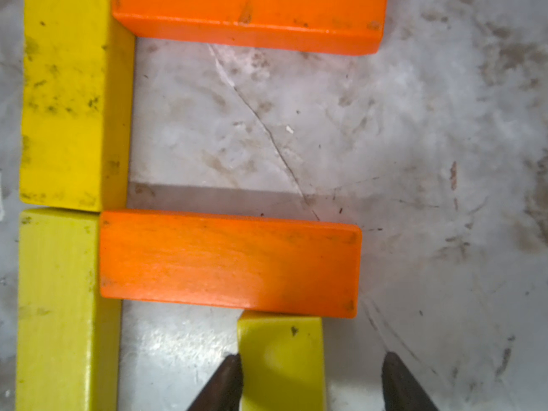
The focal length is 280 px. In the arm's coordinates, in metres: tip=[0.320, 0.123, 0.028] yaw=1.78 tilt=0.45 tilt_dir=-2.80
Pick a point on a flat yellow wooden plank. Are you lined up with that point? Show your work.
Flat yellow wooden plank: pixel (284, 395)
Going straight down, the gripper lands at: (315, 370)
Gap right in the image ~ -0.010 m
Gap up in the image ~ -0.007 m
Image right, in the arm's axes = (cos(yaw), sin(yaw)) = (cos(1.78), sin(1.78)) = (-0.208, 0.978)
Image up, in the arm's axes = (-sin(yaw), cos(yaw)) = (-0.978, -0.208)
Move = gap right * image right + gap up * image up = -0.010 * (-0.208, 0.978) + (-0.007) * (-0.978, -0.208) = (0.009, -0.008) m
New position = tip + move = (0.320, 0.123) + (0.009, -0.008) = (0.329, 0.115) m
Distance to move = sqrt(0.009**2 + (-0.008)**2) = 0.012 m
Lined up (within 0.02 m)? 0.012 < 0.02, so yes
